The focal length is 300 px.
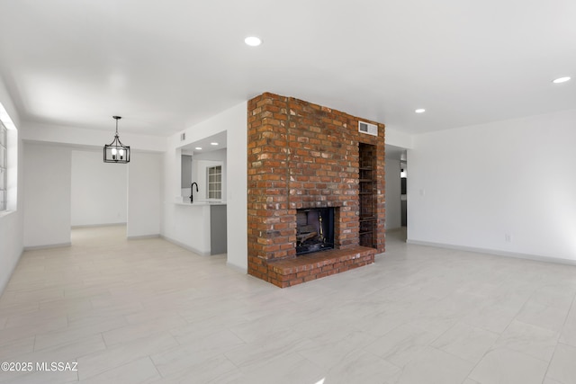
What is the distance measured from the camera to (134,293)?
3.32 m

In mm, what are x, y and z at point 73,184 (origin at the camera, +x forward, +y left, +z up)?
(9422, 6823, 229)

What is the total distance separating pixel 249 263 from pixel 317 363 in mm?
2152

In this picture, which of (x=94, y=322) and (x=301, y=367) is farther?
(x=94, y=322)

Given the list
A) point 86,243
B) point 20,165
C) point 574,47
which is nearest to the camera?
point 574,47

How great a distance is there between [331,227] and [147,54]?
3.28 m

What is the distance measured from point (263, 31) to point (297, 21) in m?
0.29

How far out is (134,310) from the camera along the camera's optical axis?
2838 mm

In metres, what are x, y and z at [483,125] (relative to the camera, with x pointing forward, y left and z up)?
(5.39, -3.56, 1.21)

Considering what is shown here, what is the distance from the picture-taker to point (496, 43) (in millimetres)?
2482

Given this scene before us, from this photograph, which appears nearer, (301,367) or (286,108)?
(301,367)

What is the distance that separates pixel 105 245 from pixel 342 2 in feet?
21.4

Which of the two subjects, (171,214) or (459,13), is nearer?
(459,13)

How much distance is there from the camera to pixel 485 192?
5.39 m

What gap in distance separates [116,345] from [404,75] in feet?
11.8

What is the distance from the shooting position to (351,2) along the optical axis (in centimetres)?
193

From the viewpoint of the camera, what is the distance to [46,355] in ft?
6.77

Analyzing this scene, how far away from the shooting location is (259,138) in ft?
12.4

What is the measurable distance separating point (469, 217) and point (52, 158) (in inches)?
329

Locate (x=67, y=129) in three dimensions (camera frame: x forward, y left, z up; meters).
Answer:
(5.52, 4.10, 1.17)

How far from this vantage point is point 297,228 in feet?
14.1

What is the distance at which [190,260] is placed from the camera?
4.93 metres

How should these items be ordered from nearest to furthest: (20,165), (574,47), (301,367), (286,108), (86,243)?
(301,367) → (574,47) → (286,108) → (20,165) → (86,243)
